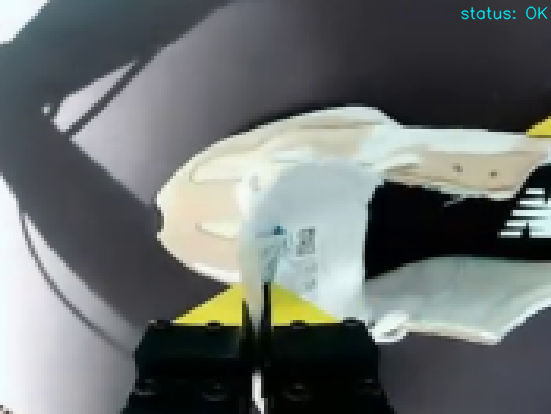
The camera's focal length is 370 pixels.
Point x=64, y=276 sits 30.4 cm from the camera.
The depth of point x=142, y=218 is 27.3 cm.
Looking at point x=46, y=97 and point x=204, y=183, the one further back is point x=46, y=97.
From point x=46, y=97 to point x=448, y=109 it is 32.2 cm.
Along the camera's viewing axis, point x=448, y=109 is 21.8 cm out.
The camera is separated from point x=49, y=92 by 27.0 cm.
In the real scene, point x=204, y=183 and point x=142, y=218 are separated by 10.6 cm, point to point.
